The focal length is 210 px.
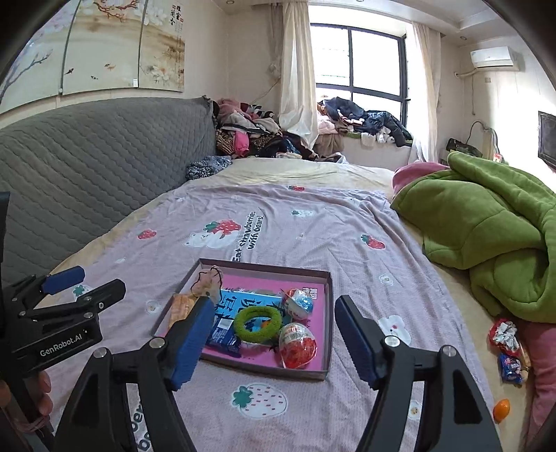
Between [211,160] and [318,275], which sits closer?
[318,275]

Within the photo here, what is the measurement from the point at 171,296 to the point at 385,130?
114.38 inches

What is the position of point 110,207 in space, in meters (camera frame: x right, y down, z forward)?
(-0.708, -0.151, 0.700)

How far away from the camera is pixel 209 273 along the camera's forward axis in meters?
0.387

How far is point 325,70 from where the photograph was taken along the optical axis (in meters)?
2.415

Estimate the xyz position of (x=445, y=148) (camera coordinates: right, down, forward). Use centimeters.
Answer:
(235.0, -131.7, 204.1)

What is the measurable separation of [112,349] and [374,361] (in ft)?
1.375

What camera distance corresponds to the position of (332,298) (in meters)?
0.373

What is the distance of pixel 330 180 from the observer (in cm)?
110.2

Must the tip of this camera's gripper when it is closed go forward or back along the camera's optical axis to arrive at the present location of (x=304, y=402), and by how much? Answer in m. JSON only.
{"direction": "forward", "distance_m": 0.106}

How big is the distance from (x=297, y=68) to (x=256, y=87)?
57.4 cm

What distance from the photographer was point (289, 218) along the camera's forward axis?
0.680 metres

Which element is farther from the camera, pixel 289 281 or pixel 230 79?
pixel 230 79

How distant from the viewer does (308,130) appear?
2142mm

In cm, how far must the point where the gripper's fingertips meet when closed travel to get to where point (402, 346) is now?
7.9

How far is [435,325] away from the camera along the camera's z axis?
1.009 ft

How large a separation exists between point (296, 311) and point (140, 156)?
3.413ft

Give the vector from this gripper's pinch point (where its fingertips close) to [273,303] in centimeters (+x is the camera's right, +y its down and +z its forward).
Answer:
(-0.6, 7.9, 27.4)

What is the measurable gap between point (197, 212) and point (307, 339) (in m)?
0.613

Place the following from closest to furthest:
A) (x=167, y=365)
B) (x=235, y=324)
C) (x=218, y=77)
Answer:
(x=167, y=365)
(x=235, y=324)
(x=218, y=77)

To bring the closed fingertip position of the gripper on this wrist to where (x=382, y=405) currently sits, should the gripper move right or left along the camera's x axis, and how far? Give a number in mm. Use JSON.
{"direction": "right", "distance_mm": 32}

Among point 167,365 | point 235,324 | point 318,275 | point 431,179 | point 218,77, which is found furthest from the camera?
point 218,77

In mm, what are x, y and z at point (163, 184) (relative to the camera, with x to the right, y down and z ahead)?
(-633, -329, 1045)

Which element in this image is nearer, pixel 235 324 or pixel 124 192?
pixel 235 324

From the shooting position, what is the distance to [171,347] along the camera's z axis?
0.241 feet

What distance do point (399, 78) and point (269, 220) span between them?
3.501 metres

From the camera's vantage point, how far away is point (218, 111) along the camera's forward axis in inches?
64.91
